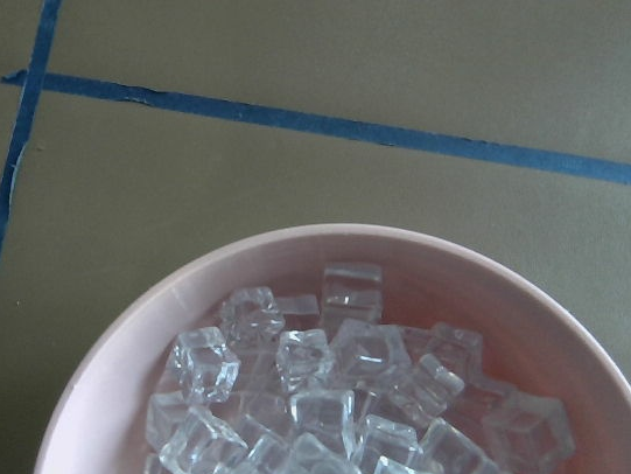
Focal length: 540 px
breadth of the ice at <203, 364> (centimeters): 2.3
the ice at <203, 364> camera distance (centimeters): 21.6
